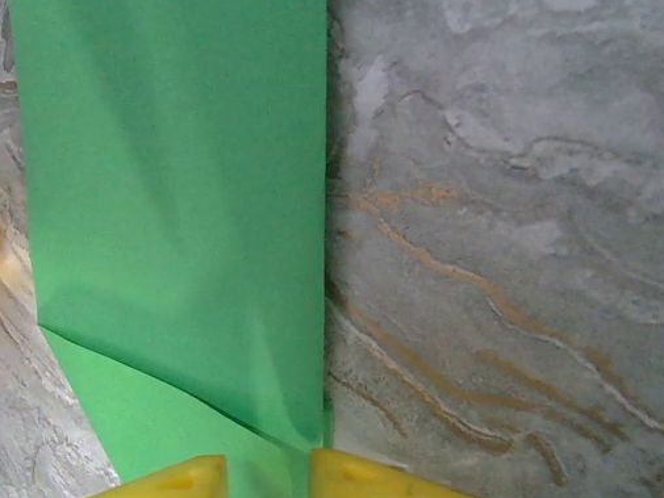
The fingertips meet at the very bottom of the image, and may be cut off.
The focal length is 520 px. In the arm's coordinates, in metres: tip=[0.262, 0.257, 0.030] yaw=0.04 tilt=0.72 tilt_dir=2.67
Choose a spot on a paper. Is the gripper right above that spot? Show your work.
Paper: at (172, 84)
Going straight down, the gripper lands at: (307, 452)
Error right in the image ≈ -0.030 m
Error up in the image ≈ 0.076 m
Image right, in the arm's axes = (cos(yaw), sin(yaw)) = (cos(0.04), sin(0.04)) = (0.999, 0.040)
Image up, in the arm's axes = (-sin(yaw), cos(yaw)) = (-0.040, 0.999)
Move = error right · image right + error up · image up = -0.030 · (0.999, 0.040) + 0.076 · (-0.040, 0.999) = (-0.033, 0.075) m
New position = tip + move = (0.262, 0.257) + (-0.033, 0.075) = (0.229, 0.332) m
Length of the move = √((-0.033)² + 0.075²) = 0.082 m
Lined up (within 0.02 m)? 0.082 ≥ 0.02, so no
